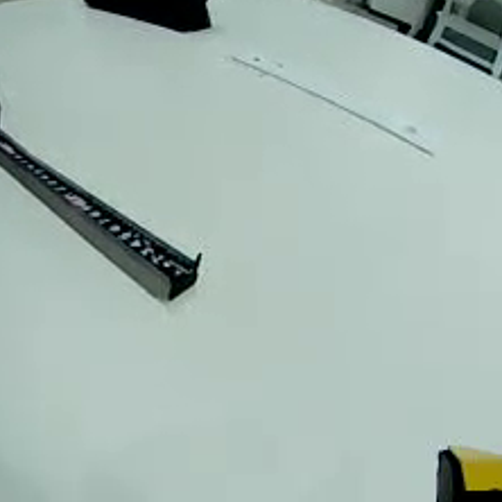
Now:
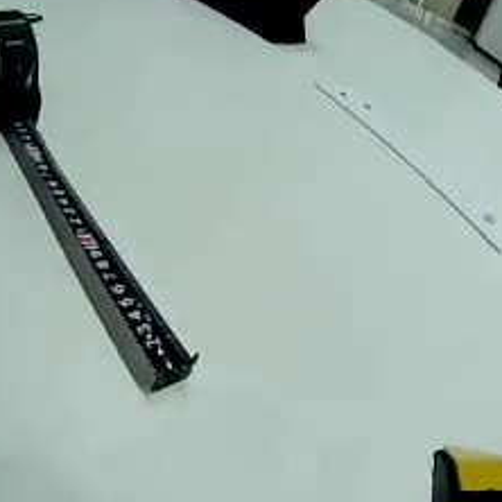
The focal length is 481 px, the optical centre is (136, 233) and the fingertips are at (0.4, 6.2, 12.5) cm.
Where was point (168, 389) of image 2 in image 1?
[179, 296]
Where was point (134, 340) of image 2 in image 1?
[143, 261]
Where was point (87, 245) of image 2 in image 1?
[76, 204]
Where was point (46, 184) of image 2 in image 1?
[24, 168]
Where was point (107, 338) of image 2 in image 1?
[115, 268]
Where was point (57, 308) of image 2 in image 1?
[62, 261]
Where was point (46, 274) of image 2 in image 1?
[45, 237]
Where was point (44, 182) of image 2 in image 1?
[22, 167]
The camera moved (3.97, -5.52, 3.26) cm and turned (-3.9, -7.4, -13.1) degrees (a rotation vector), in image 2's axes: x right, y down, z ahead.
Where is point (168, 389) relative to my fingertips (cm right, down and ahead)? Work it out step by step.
Match in image 1: (179, 296)
Lens distortion: small
With the camera's turn undone = (179, 296) rotated by (3.9, 7.4, 13.1) degrees = (230, 279)
Shift in y = 279 − 389 = -110 px
Pixels from centre = 279 − 233 = 46 px
Depth = (focal length × move down − pixels from centre × move ahead) / shift = (481 × (-5.52) − 46 × 3.26) / (-110) = (-2655.12 − 149.96) / (-110) = -2805.08 / (-110) = 25.5 cm
Right of the camera ≈ 1.7 cm
Down from the camera ≈ 8.6 cm
Offset = (right, down, depth) − fingertips = (1.7, 8.6, 25.5) − (0.4, 6.2, 12.5) = (1.3, 2.4, 13.0) cm
Between the fingers? no
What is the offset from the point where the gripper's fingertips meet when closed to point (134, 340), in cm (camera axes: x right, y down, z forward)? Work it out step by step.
Match in image 1: (143, 261)
Lens distortion: small
With the camera's turn undone = (143, 261) rotated by (3.9, 7.4, 13.1) degrees = (202, 237)
Shift in y = 237 − 340 = -103 px
Pixels from centre = 237 − 233 = 4 px
Depth = (focal length × move down − pixels from centre × move ahead) / shift = (481 × (-5.52) − 4 × 3.26) / (-103) = (-2655.12 − 13.04) / (-103) = -2668.16 / (-103) = 25.9 cm
Right of the camera = (x − centre x) × depth / focal length = (134 − 136) × 25.9 / 481 = -0.1 cm
Down from the camera = (y − centre y) × depth / focal length = (340 − 233) × 25.9 / 481 = 5.8 cm
Offset = (right, down, depth) − fingertips = (-0.1, 5.8, 25.9) − (0.4, 6.2, 12.5) = (-0.5, -0.4, 13.4) cm
Between the fingers? no
